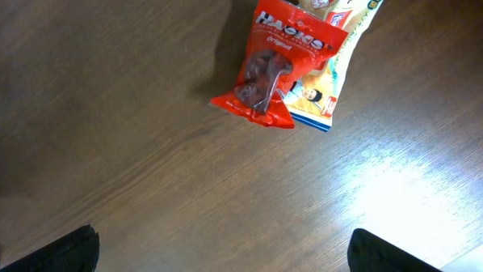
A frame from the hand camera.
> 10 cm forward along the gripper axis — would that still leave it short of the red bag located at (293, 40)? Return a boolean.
true
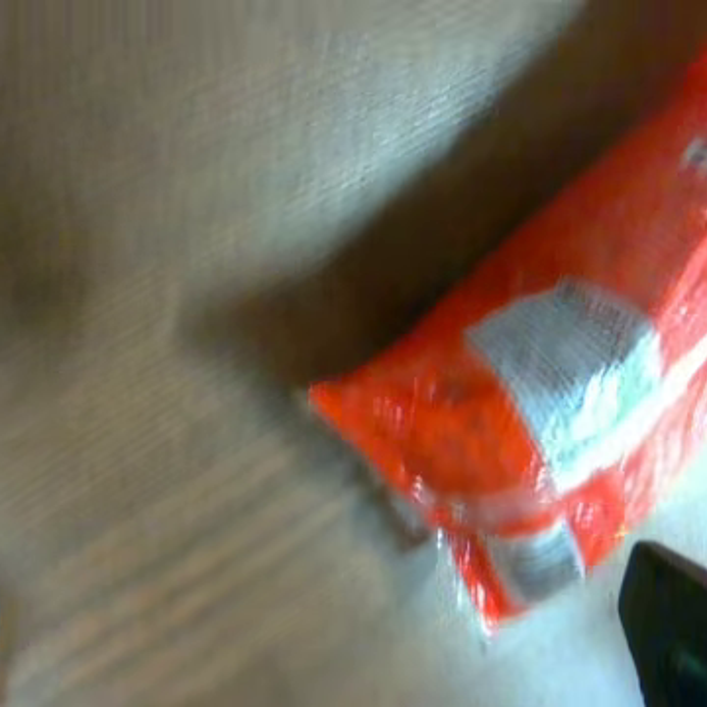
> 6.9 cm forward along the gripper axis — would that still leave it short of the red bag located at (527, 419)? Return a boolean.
false
